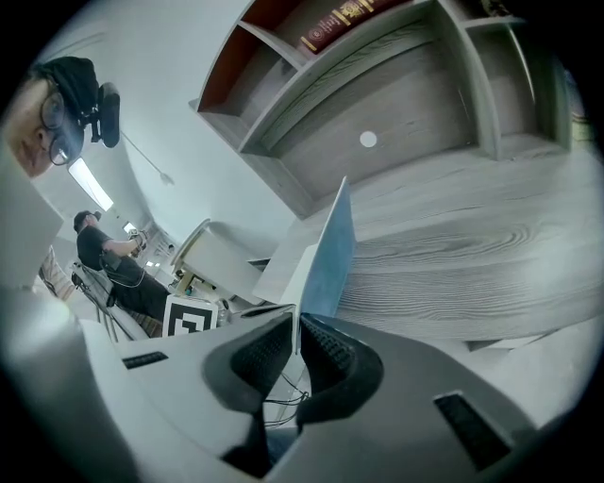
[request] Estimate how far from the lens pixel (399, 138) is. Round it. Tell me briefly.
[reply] Its depth is about 30 cm.
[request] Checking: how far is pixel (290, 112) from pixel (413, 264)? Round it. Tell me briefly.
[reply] That's roughly 49 cm.
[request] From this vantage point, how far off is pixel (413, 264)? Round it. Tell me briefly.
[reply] Somewhere near 18 cm.
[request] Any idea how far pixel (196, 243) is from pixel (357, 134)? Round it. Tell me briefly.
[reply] Just about 101 cm.
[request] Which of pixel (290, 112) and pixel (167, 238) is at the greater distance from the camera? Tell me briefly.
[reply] Pixel (167, 238) lies farther out.
